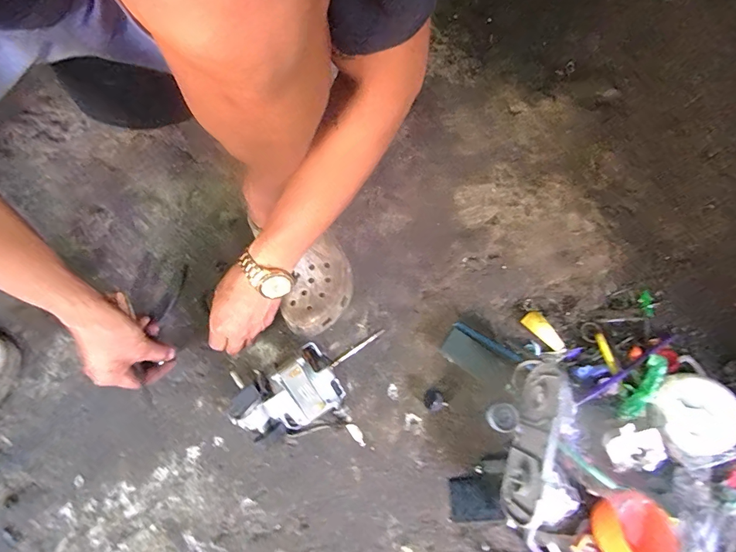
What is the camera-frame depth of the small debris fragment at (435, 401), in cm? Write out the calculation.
Edge pixels: (427, 390), (439, 410)
Physical size parallel to the image plane ≈ 3.2 cm
Size in the image = sqrt((439 - 427)^2 + (410 - 390)^2) = 23 px
Focal length ≈ 390 px
Distance from the camera = focal length * physical size / size in the image = 390 * 3.2 / 23 = 54.3 cm
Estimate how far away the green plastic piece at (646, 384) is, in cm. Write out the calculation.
Edge pixels: (661, 355), (625, 420)
Physical size parallel to the image plane ≈ 9.7 cm
Size in the image = sqrt((661 - 625)^2 + (420 - 355)^2) = 74 px
Distance from the camera = focal length * physical size / size in the image = 390 * 9.7 / 74 = 51.1 cm
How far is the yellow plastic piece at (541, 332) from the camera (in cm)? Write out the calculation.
Edge pixels: (525, 313), (566, 350)
Physical size parallel to the image plane ≈ 7.7 cm
Size in the image = sqrt((566 - 525)^2 + (350 - 313)^2) = 55 px
Distance from the camera = focal length * physical size / size in the image = 390 * 7.7 / 55 = 54.6 cm
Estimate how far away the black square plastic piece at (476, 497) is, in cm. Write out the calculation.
Edge pixels: (449, 497), (499, 497)
Physical size parallel to the image plane ≈ 6.5 cm
Size in the image = 499 - 449 = 50 px
Distance from the camera = focal length * physical size / size in the image = 390 * 6.5 / 50 = 50.7 cm
